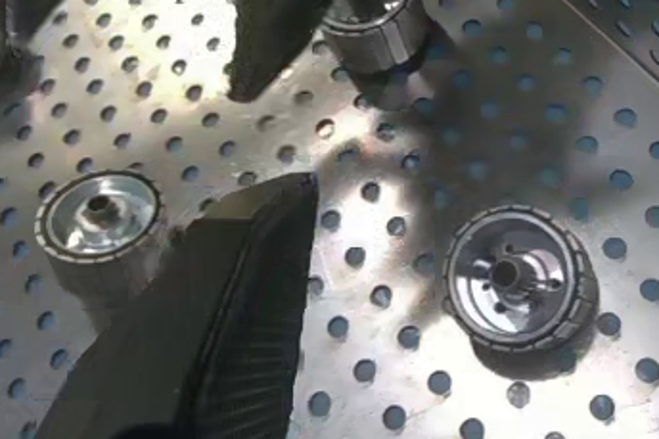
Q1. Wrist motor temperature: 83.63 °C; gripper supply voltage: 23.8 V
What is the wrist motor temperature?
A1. 83.63 °C

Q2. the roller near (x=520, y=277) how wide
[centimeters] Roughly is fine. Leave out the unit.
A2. 4

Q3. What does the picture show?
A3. Shiny round metal parts with ribbed rims rest on a perforated metal surface, with dark gripper fingers reaching in among them.

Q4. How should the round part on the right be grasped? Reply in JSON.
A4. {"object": "round metal part on the right", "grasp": "close the fingers on opposite sides of the outer rim", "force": "firm but gentle", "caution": "the shiny metal may slip"}

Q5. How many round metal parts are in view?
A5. There are three round metal parts in view.

